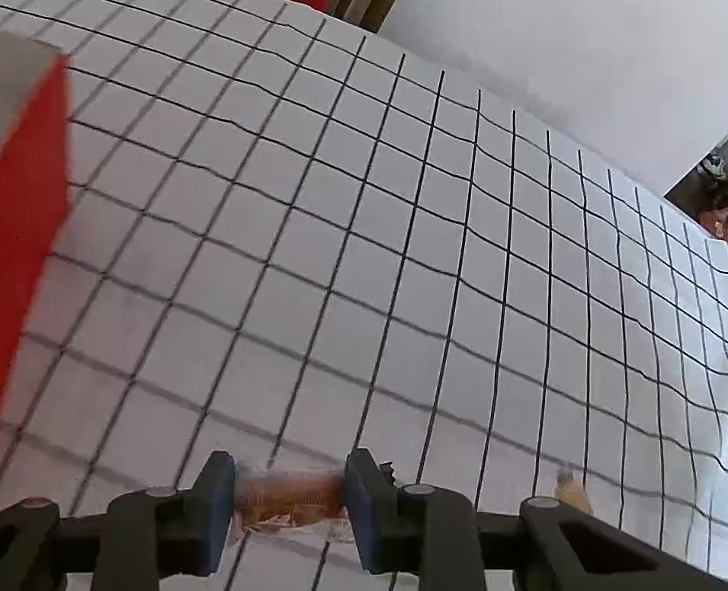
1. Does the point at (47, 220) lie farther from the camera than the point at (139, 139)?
No
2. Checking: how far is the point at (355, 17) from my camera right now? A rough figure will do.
99cm
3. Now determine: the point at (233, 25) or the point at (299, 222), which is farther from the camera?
The point at (233, 25)
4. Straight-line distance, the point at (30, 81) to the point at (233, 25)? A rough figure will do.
24cm
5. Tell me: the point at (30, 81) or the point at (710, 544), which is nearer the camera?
The point at (30, 81)
